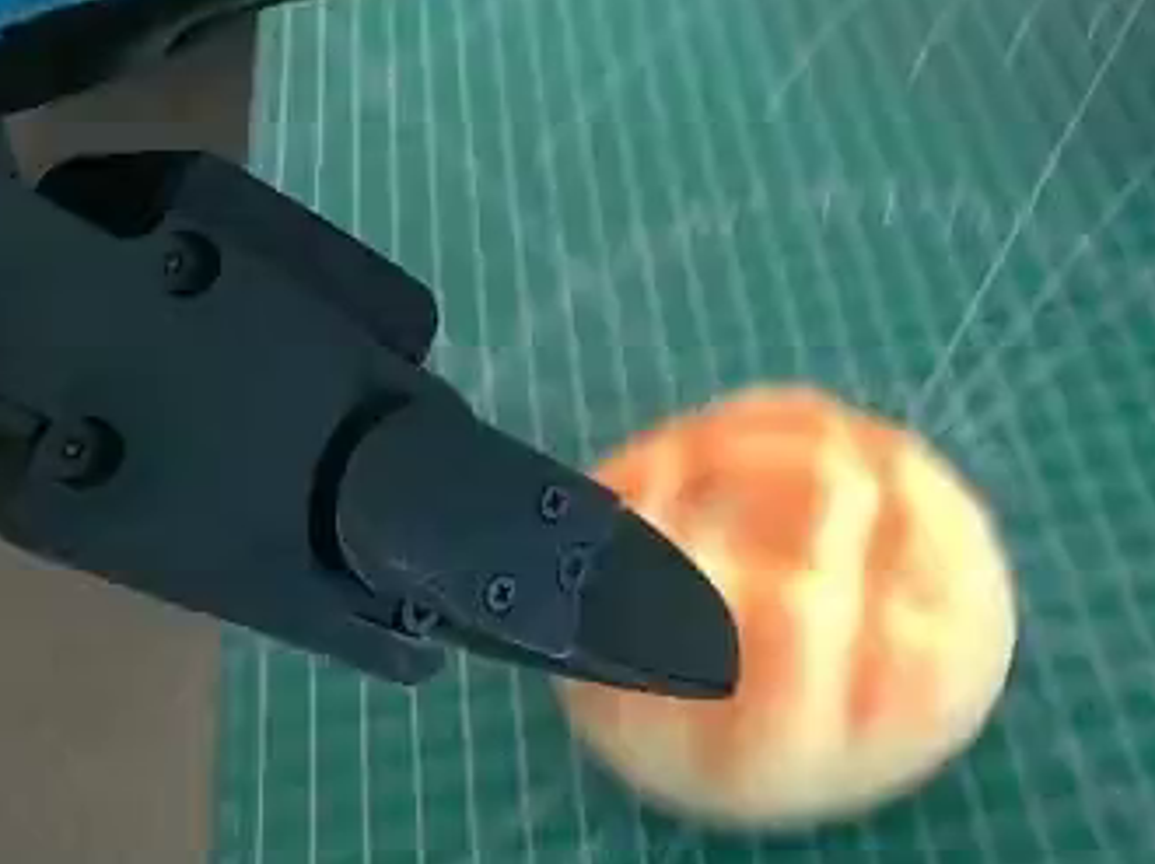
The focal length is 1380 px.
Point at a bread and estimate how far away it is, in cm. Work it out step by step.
Pixel: (852, 550)
Opposite edges: (761, 828), (831, 400)
Apparent size = sqrt((831 - 761)^2 + (828 - 400)^2) = 434 px
Physical size: about 7.0 cm
Distance = focal length * physical size / apparent size = 1380 * 7.0 / 434 = 22.3 cm
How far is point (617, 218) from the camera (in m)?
0.329
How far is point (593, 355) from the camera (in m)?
0.305
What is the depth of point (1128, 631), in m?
0.253
